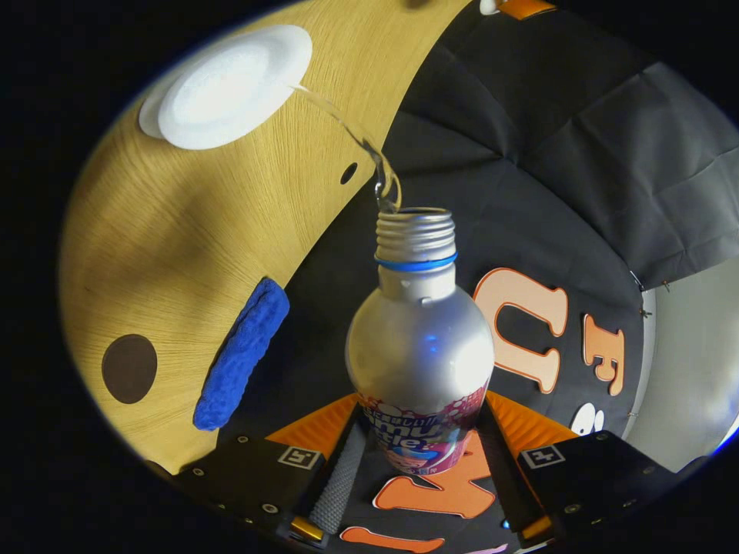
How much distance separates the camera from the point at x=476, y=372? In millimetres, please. 76 mm, roughly.
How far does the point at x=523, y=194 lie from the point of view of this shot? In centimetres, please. Its depth is about 38.9 cm.
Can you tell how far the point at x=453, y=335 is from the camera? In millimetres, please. Its depth is about 76 mm.
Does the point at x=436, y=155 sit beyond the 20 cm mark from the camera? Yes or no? Yes
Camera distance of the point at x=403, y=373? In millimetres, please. Around 75 mm.
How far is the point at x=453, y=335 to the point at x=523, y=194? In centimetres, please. Somewhere around 48.8 cm.
